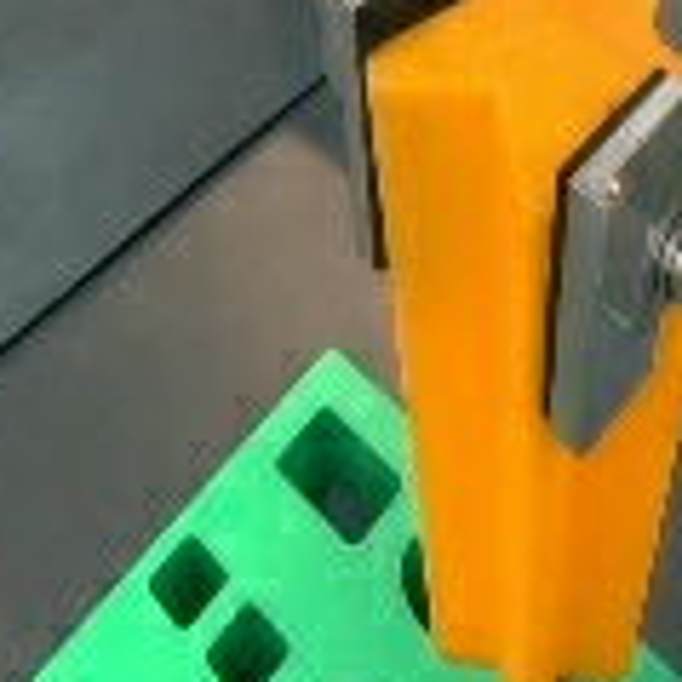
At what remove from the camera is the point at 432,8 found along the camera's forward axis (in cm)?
13.6

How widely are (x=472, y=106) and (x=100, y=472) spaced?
0.389 m

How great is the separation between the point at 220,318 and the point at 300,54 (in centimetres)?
16.0

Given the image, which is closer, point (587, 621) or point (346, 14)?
point (346, 14)

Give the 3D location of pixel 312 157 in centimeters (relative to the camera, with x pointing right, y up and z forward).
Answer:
(-1.6, 8.5, 57.9)

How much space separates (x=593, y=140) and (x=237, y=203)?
1.511 feet

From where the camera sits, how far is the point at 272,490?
0.412m

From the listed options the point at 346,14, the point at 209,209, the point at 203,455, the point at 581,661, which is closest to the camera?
the point at 346,14

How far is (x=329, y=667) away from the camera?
365mm

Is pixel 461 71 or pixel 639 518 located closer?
pixel 461 71

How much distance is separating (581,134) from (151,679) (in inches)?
11.98

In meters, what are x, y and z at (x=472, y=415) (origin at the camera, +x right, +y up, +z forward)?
(0.024, -0.010, 0.159)

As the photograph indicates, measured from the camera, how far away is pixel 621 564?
176 millimetres

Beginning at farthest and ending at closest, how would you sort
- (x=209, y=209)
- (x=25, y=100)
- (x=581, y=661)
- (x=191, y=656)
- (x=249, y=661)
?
1. (x=209, y=209)
2. (x=25, y=100)
3. (x=249, y=661)
4. (x=191, y=656)
5. (x=581, y=661)

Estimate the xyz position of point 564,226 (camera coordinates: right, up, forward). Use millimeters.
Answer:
(29, 11, 114)

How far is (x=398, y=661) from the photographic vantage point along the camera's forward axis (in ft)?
1.191

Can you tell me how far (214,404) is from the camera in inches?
19.45

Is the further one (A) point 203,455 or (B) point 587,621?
(A) point 203,455

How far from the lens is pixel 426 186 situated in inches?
5.35

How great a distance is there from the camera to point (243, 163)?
0.583m

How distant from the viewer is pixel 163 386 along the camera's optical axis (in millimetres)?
503

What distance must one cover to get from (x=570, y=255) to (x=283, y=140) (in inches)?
19.16

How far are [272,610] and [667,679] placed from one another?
167mm
